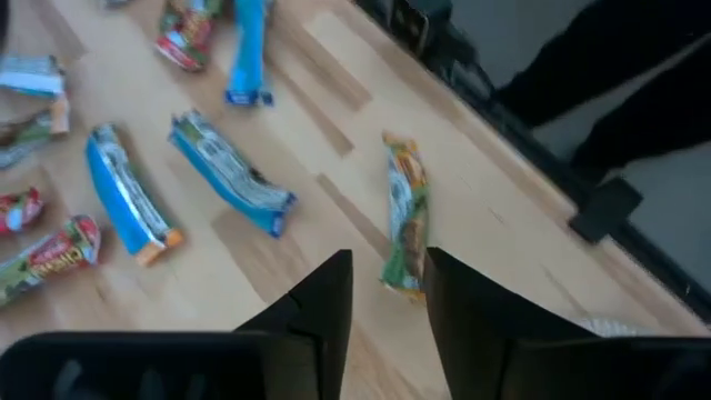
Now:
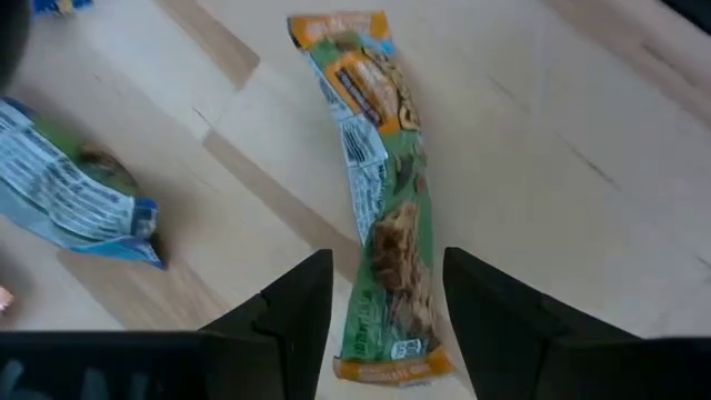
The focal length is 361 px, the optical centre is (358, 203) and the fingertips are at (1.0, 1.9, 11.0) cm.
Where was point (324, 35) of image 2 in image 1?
[394, 141]
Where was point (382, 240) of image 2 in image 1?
[408, 227]
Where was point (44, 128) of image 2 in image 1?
[237, 154]
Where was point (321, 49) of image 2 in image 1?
[392, 147]
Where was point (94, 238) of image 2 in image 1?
[261, 208]
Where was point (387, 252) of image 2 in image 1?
[409, 234]
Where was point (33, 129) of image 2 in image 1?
[234, 153]
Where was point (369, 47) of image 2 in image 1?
[410, 151]
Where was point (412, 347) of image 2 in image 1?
[414, 281]
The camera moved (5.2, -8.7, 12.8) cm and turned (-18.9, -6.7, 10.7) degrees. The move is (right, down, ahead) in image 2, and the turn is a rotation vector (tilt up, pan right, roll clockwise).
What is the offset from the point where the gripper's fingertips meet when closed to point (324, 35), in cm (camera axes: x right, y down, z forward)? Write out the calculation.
Match in image 1: (394, 141)
Lens distortion: small
Corrected for the turn = (394, 141) rotated by (18.9, 6.7, -10.7) degrees = (419, -7)
Shift in x = 419 - 324 = 95 px
Pixels from centre = 419 - 358 = 61 px
Depth = (focal length * move right - pixels from centre * move ahead) / shift = (361 * 5.2 - 61 * 12.8) / 95 = (1877.2 - 780.8) / 95 = 1096.4 / 95 = 11.5 cm
Right of the camera = (x - centre x) * depth / focal length = (324 - 358) * 11.5 / 361 = -1.1 cm
Down from the camera = (y - centre y) * depth / focal length = (35 - 203) * 11.5 / 361 = -5.4 cm
From the fingertips = (right, down, depth) - fingertips = (-1.1, -5.4, 11.5) - (1.0, 1.9, 11.0) = (-2.1, -7.3, 0.5) cm
Between the fingers? no
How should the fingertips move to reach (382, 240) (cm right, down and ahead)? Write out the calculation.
Match in image 1: (408, 227)
Lens distortion: small
Corrected for the turn = (408, 227) rotated by (18.9, 6.7, -10.7) degrees = (447, 91)
Shift in y = 91 - 240 = -149 px
Pixels from centre = 91 - 203 = -112 px
Depth = (focal length * move down - pixels from centre * move ahead) / shift = (361 * (-8.7) - (-112) * 12.8) / (-149) = (-3140.7 - (-1433.6)) / (-149) = -1707.1 / (-149) = 11.5 cm
Right of the camera = (x - centre x) * depth / focal length = (382 - 358) * 11.5 / 361 = 0.8 cm
Down from the camera = (y - centre y) * depth / focal length = (240 - 203) * 11.5 / 361 = 1.2 cm
From the fingertips = (right, down, depth) - fingertips = (0.8, 1.2, 11.5) - (1.0, 1.9, 11.0) = (-0.2, -0.7, 0.5) cm
Between the fingers? maybe
